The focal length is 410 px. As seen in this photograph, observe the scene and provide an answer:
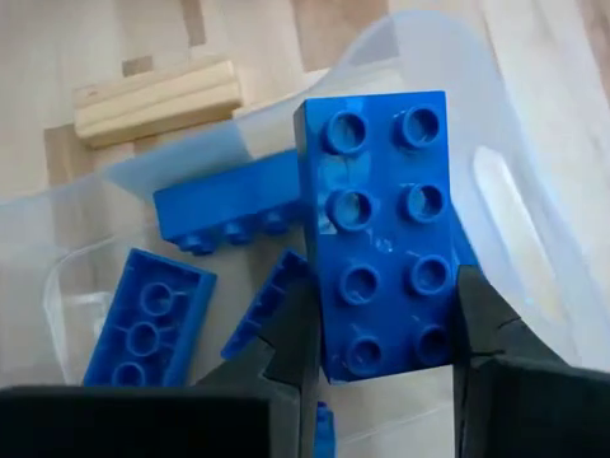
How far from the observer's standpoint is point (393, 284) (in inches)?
3.36

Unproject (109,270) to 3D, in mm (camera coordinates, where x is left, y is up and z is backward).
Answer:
(90, -19, -190)

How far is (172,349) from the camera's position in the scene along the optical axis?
160 millimetres

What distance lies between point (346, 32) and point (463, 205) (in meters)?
0.099

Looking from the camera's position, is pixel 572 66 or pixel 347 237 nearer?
pixel 347 237

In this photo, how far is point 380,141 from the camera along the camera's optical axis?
0.280 ft

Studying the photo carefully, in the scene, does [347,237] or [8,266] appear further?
[8,266]

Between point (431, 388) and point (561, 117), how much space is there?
0.161 metres

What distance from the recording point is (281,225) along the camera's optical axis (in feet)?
0.543

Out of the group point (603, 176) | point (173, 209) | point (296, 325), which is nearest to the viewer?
point (296, 325)

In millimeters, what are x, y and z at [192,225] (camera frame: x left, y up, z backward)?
(43, 1, -159)

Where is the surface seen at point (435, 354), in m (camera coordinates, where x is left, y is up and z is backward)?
(-0.027, -0.026, -0.085)

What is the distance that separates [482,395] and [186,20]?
0.690 feet

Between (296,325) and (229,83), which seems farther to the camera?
(229,83)

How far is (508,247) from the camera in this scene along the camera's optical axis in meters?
0.181

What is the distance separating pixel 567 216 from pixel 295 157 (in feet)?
0.406

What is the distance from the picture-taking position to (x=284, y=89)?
19.6cm

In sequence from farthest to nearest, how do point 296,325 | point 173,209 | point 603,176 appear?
point 603,176 → point 173,209 → point 296,325

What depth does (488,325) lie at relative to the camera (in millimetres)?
74

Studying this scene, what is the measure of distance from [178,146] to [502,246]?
153 mm

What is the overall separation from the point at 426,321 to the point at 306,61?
151 mm

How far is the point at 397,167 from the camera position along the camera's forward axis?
0.085 meters

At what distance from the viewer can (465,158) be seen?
187 millimetres
